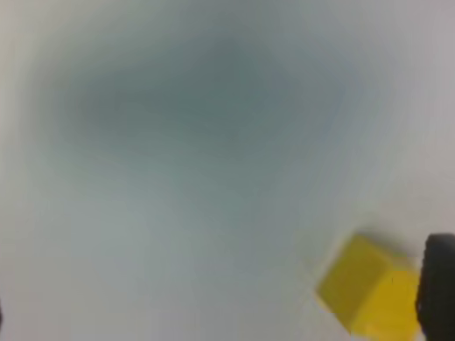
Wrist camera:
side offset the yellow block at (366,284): right 0.097 m
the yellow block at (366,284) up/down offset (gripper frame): down 0.111 m
